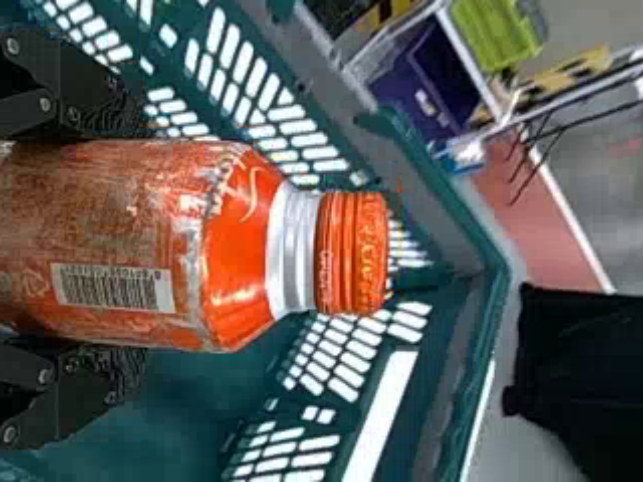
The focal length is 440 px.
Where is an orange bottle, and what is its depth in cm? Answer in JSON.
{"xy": [147, 244], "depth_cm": 12.0}
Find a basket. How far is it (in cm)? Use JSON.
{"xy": [276, 412], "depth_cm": 42.3}
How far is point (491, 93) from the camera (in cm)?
167.3
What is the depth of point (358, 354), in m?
0.39
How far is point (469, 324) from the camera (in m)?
0.33
